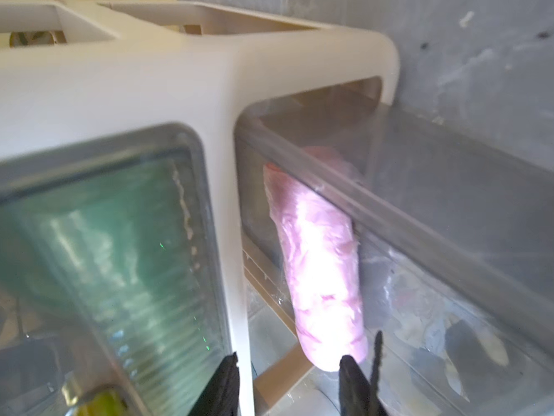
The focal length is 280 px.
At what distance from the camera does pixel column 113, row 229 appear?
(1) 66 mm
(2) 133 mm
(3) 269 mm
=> (1)
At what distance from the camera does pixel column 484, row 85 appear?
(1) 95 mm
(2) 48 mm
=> (1)
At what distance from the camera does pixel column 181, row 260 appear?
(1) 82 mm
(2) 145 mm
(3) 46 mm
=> (1)
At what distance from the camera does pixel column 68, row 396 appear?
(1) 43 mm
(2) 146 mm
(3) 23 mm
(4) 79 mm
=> (4)
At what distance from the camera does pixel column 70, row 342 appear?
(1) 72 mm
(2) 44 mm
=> (1)
